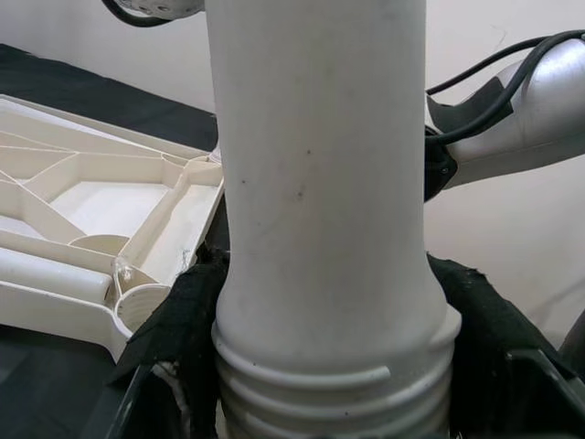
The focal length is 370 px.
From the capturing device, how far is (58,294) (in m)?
0.23

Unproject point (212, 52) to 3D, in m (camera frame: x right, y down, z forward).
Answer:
(-0.014, -0.028, 0.061)

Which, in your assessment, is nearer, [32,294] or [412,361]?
[412,361]

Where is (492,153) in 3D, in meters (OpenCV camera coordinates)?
(0.128, -0.044, 0.244)

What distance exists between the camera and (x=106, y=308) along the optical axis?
234mm

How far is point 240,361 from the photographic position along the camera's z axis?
6.3 centimetres

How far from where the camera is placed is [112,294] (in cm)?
25.0

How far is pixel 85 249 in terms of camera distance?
26.2 cm

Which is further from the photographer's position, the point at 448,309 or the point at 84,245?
the point at 84,245

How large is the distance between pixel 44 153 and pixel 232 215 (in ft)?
1.34

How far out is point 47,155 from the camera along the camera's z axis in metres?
0.38

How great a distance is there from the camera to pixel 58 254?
0.848ft

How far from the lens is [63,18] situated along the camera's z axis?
2.706ft

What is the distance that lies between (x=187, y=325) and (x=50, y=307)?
0.21 m

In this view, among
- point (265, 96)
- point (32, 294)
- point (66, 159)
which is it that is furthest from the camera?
point (66, 159)

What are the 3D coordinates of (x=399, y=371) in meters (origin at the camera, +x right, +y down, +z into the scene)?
(0.017, 0.024, 0.060)

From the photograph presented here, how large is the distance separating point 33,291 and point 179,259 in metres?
0.11

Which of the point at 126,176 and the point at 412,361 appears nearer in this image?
the point at 412,361

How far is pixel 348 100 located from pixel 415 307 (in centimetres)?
3.5

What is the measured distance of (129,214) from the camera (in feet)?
1.25

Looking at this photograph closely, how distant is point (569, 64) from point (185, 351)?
0.868 ft

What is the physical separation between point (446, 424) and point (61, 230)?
1.087 feet

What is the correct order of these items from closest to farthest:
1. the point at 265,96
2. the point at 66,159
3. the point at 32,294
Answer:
the point at 265,96 < the point at 32,294 < the point at 66,159
